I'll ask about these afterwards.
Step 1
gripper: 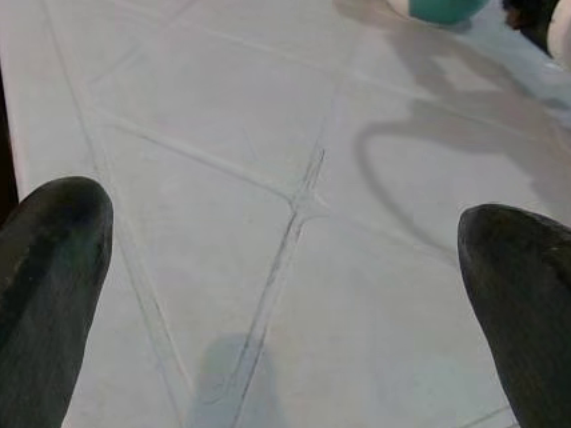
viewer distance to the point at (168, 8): 32cm
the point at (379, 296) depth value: 18cm
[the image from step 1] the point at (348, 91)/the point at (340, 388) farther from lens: The point at (348, 91)
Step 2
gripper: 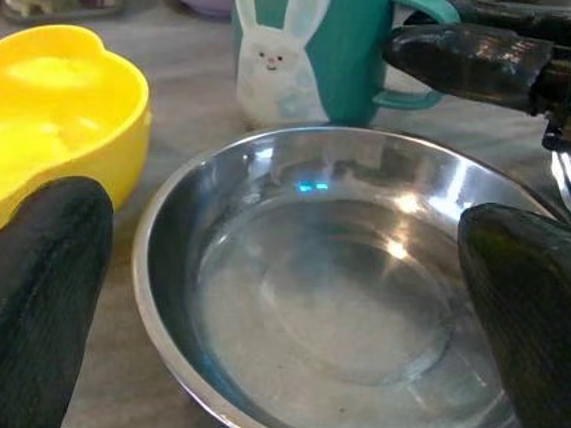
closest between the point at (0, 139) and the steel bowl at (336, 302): The steel bowl at (336, 302)
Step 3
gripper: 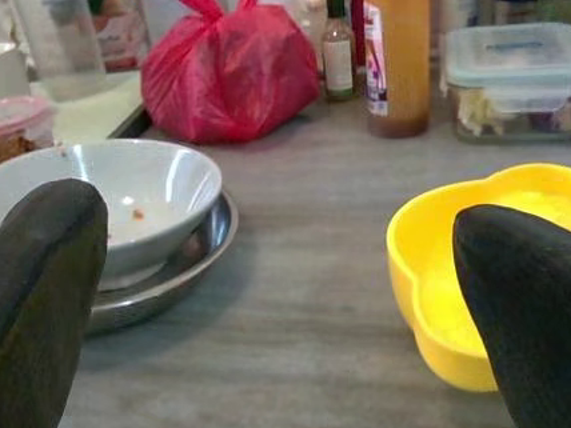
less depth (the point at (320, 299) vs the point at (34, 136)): The point at (320, 299)
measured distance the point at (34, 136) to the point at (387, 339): 31cm
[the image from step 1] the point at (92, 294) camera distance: 9cm
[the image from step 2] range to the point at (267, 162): 24cm
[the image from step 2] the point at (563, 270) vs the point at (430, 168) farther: The point at (430, 168)
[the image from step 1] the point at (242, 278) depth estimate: 17cm
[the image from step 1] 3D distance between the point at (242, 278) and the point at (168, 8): 22cm
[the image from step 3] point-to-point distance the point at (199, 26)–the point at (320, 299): 34cm
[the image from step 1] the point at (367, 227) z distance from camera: 20cm
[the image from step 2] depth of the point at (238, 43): 26cm
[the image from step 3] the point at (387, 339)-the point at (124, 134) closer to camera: The point at (387, 339)
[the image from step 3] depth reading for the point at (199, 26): 52cm
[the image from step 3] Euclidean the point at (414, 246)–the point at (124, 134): 36cm
